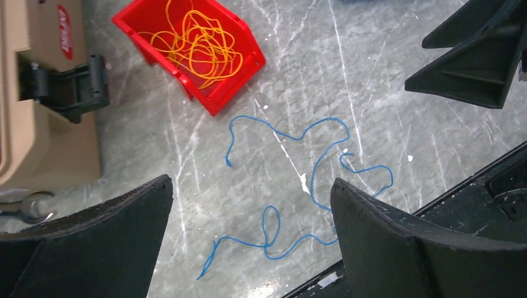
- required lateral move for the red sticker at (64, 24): left
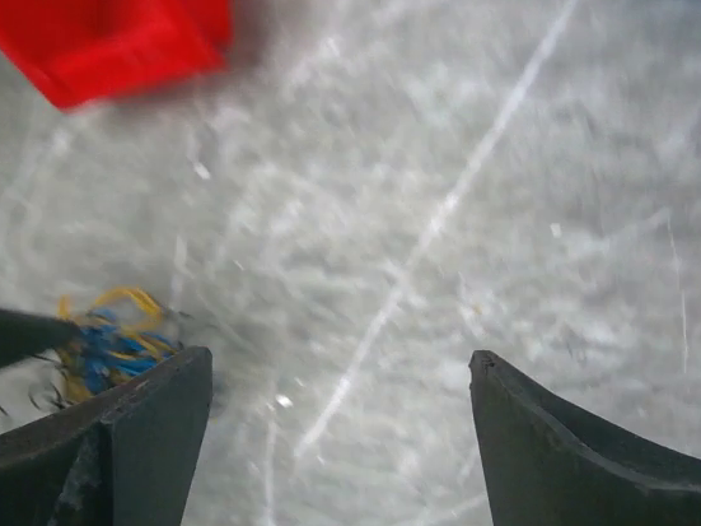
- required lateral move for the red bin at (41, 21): left
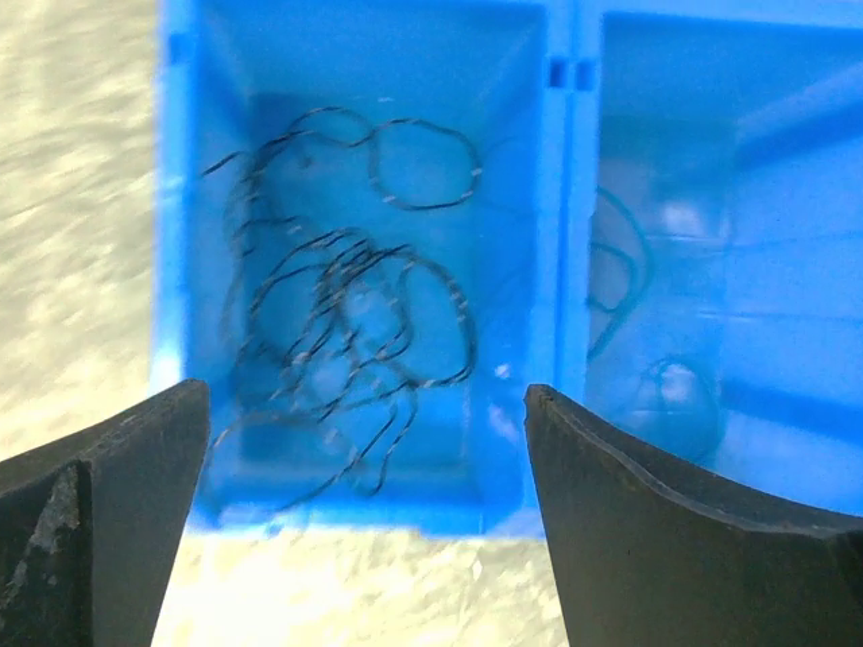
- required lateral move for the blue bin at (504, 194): right
